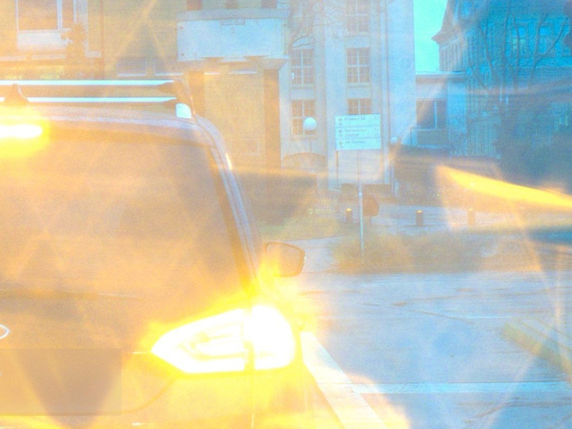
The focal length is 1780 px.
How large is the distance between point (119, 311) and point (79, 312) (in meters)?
0.11

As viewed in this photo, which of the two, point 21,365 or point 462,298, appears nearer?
point 21,365

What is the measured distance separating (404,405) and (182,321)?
799cm

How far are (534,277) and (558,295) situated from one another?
209 millimetres

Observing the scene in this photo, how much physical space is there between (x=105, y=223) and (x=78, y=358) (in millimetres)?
362

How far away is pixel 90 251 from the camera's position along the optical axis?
4.77 metres

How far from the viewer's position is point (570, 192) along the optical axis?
1266 cm

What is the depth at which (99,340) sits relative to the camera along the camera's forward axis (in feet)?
15.4

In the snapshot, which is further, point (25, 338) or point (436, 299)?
point (436, 299)

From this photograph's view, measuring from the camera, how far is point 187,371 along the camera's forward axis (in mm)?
4768

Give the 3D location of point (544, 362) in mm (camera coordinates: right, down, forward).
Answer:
(1814, 1034, 12640)

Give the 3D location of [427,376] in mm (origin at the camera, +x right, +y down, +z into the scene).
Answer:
(1000, 1141, 12663)

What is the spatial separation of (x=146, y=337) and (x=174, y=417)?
23 centimetres

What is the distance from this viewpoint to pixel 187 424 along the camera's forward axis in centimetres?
477

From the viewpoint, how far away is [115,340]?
4751 mm

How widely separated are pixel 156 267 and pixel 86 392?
1.24 ft

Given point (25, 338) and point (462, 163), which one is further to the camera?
point (462, 163)

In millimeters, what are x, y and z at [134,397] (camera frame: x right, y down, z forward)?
(-402, 483, 4722)

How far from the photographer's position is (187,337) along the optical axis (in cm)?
474

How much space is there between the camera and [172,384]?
4.74 metres

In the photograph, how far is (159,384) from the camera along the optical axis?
4.73 meters
